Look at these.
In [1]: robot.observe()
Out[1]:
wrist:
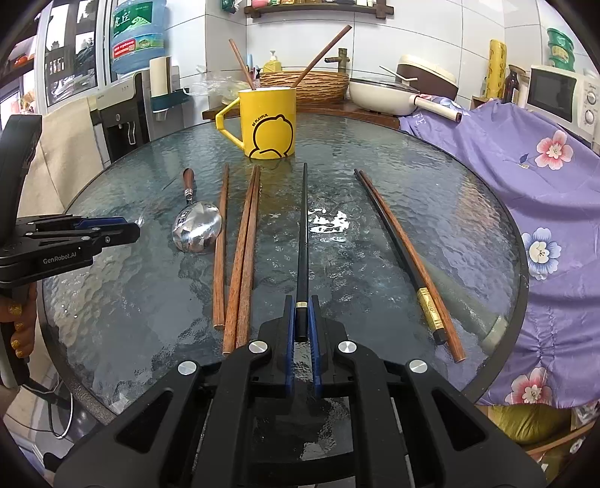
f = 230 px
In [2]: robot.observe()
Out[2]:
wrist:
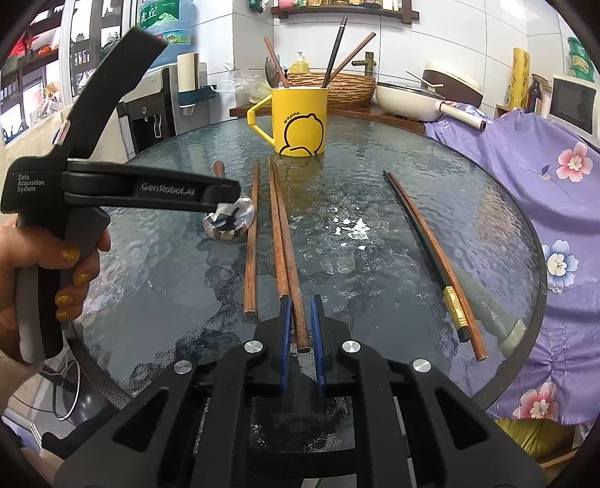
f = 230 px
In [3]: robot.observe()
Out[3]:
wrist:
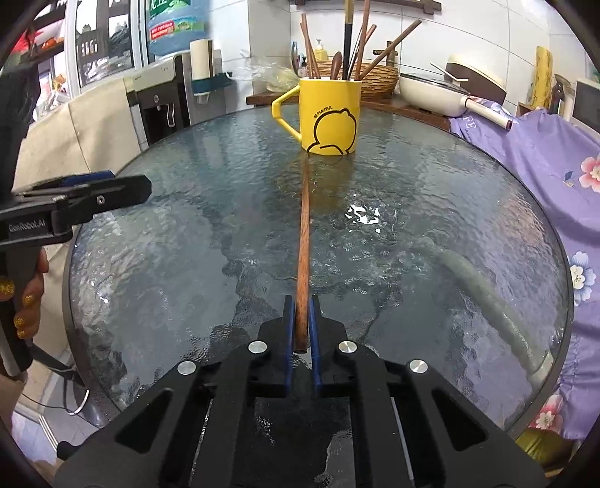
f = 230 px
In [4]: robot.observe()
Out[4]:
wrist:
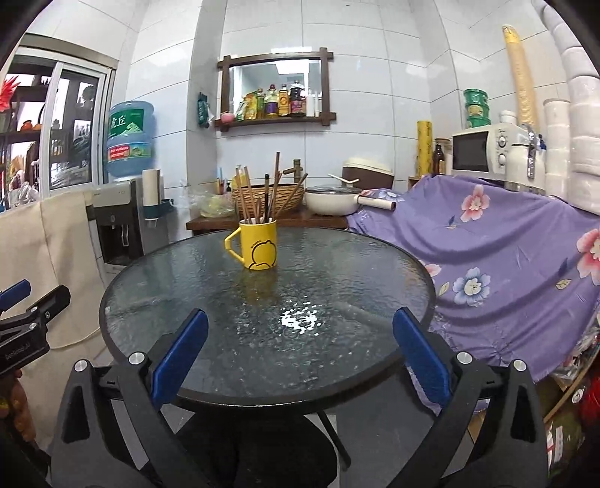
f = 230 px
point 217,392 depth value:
197 millimetres
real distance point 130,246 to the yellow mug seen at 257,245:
835 millimetres
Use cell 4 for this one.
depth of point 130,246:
902 millimetres
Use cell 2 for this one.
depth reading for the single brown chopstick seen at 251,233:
182 millimetres
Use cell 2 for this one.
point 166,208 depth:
98 millimetres
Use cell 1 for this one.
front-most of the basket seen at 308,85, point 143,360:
point 143,360
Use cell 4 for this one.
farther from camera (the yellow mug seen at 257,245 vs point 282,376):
the yellow mug seen at 257,245
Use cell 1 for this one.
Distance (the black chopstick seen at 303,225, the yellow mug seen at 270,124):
179 millimetres
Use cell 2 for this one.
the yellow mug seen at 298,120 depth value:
293 millimetres
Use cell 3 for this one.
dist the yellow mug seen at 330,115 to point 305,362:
267 millimetres
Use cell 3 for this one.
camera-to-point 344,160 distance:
285 millimetres
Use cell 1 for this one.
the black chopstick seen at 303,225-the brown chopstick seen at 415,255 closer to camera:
the brown chopstick
